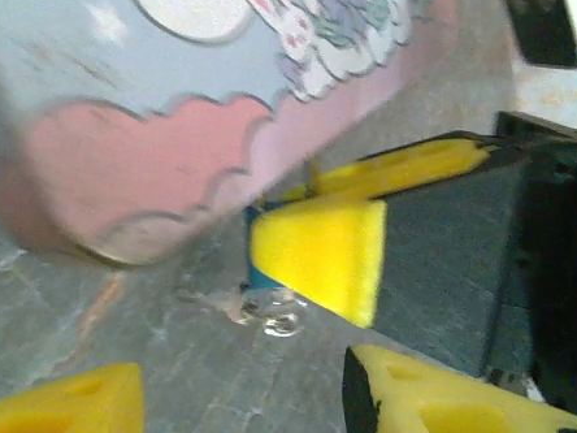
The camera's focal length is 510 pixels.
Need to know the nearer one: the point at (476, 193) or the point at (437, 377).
The point at (437, 377).

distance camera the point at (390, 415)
7.1 cm.

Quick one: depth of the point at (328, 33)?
11.2 cm.

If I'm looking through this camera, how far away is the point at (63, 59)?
6.2 cm.

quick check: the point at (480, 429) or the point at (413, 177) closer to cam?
The point at (480, 429).

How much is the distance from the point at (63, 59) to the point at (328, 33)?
6.5 cm.

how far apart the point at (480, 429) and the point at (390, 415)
1.5 cm.

